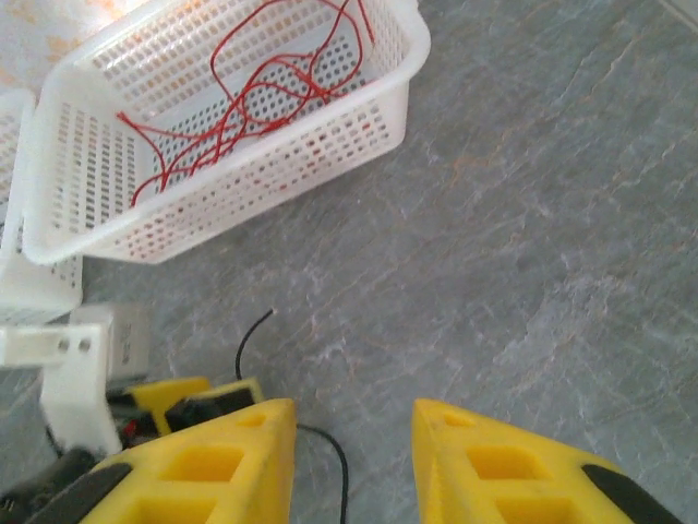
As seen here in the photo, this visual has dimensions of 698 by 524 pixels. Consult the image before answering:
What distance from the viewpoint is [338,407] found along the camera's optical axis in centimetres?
30.6

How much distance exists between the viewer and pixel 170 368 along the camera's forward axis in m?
0.369

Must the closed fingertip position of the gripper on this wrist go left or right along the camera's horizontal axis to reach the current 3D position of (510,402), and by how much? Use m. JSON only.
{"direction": "right", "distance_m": 0.100}

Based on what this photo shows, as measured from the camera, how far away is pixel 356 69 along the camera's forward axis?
0.416 m

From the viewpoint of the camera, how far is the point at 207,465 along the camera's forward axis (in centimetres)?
7.2

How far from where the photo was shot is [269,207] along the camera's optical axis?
388mm

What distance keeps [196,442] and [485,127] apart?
13.78 inches

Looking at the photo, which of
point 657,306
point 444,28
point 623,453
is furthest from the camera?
point 444,28

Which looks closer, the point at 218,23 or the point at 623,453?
the point at 623,453

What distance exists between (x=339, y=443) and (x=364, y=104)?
0.754ft

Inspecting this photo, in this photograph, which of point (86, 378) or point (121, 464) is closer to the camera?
point (121, 464)

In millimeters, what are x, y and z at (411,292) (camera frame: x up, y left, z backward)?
(-25, -44, -323)

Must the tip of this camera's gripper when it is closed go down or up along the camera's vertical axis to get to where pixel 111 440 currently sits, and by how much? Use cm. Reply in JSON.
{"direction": "down", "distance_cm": 5.9}

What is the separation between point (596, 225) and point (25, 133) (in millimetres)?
508

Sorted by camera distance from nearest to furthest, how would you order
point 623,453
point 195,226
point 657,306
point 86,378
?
point 86,378 → point 623,453 → point 657,306 → point 195,226

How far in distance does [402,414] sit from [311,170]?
0.200 meters

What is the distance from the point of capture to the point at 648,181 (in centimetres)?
29.6

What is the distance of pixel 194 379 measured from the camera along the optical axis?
32.0 centimetres

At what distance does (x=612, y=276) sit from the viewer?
0.280 metres

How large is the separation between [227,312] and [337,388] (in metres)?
0.125

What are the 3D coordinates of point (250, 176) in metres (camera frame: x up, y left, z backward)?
(0.062, 0.078, -0.321)

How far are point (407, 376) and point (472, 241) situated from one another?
0.111 metres

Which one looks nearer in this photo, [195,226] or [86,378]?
[86,378]

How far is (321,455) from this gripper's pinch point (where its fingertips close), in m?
0.229

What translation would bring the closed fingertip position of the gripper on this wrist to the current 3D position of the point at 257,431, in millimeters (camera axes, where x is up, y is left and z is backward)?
(5, 17, 19)

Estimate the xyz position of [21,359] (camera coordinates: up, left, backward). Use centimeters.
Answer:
(-4.8, 15.8, -20.1)

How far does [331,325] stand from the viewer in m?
0.334
